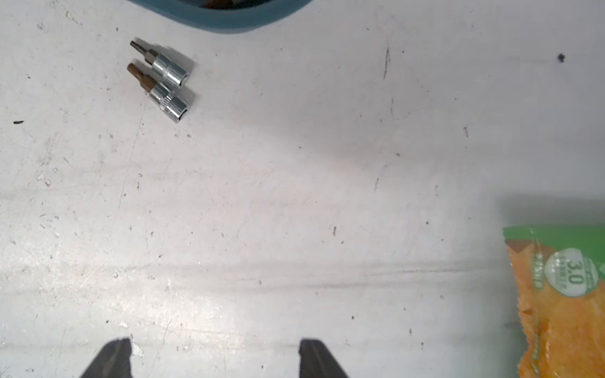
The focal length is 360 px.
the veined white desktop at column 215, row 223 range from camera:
7.6 inches
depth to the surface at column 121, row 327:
7.6 inches
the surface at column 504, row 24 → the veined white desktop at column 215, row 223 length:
6.9 inches
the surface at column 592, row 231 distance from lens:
8.3 inches
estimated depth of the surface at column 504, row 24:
8.0 inches
